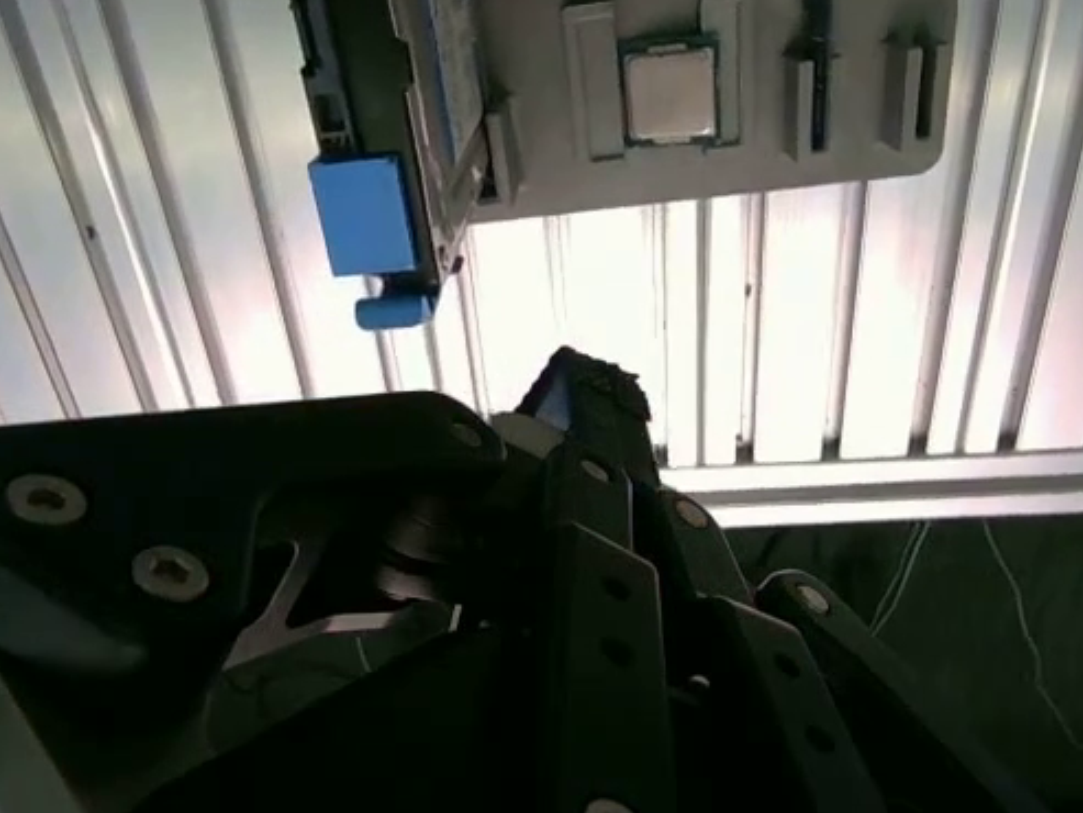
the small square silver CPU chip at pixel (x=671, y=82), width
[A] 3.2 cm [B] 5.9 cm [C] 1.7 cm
A
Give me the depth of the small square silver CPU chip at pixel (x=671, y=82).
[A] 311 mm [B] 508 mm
A
